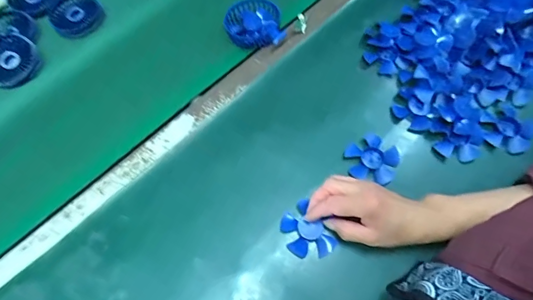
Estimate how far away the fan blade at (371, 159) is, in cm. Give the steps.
Endpoints: (343, 154), (394, 173)
Real size ~ 7.7 cm
Size in pixels = sqrt((394 - 343)**2 + (173 - 154)**2) = 54 px
Focal length ~ 340 px
Depth = focal length * real size / size in pixels = 340 * 7.7 / 54 = 48.5 cm
